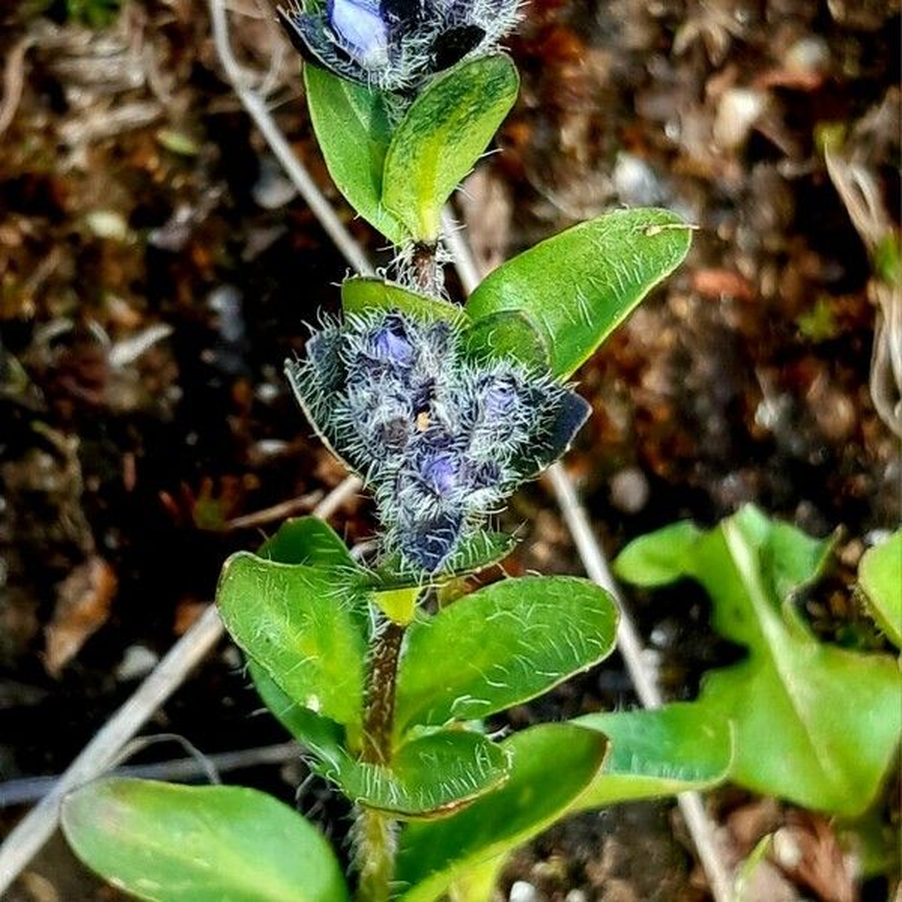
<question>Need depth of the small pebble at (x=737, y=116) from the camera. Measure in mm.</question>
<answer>165</answer>
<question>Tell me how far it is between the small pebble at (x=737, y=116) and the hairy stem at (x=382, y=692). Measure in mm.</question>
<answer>63</answer>
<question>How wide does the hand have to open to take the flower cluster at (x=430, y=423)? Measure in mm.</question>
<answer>14</answer>
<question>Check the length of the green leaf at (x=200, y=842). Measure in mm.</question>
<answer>17</answer>
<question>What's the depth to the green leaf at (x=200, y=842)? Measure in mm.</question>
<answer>129</answer>
